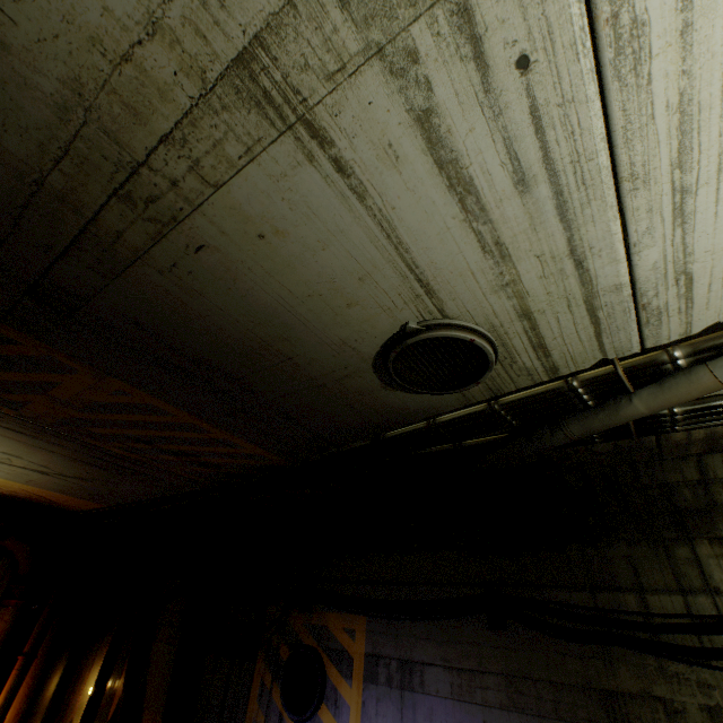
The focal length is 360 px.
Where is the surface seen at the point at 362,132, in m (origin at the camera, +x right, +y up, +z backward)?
(0.00, 0.95, -1.51)

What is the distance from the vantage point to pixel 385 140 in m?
1.53

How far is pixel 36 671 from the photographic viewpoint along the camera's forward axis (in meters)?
7.27

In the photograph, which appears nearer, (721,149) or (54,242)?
(721,149)

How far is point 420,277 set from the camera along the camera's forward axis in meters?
2.10

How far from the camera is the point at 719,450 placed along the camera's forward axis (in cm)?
354

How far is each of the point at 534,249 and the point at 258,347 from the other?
1981mm

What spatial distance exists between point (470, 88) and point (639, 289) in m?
1.49

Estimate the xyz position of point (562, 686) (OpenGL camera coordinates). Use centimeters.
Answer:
(203, -328, -366)

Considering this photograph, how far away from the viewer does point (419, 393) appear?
3.14m

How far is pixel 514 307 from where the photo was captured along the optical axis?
224 centimetres

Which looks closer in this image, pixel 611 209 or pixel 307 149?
pixel 307 149

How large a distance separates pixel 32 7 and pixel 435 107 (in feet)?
4.84

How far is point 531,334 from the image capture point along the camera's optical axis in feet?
7.95

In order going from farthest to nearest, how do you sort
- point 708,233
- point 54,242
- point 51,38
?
1. point 54,242
2. point 708,233
3. point 51,38

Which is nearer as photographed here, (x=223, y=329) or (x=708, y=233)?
(x=708, y=233)

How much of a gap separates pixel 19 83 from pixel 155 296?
1177 millimetres

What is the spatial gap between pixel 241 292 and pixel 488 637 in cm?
470

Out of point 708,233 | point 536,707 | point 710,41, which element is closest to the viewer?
point 710,41

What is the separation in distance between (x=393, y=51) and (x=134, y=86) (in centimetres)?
103

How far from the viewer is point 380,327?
2480 millimetres

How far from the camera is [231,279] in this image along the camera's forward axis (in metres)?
2.24

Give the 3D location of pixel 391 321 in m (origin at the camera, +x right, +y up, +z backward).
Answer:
(0.20, 0.27, -2.43)
